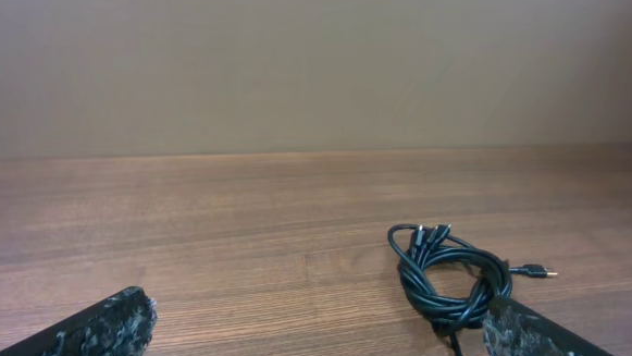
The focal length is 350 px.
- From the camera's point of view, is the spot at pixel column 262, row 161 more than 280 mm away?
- Yes.
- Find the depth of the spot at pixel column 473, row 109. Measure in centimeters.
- 66.6 cm.
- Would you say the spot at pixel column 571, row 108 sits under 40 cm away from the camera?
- No.
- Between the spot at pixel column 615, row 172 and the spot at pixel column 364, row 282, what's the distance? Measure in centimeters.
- 58.3 cm.
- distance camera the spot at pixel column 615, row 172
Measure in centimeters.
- 63.0 cm.
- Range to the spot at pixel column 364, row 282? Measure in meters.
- 0.354 m.
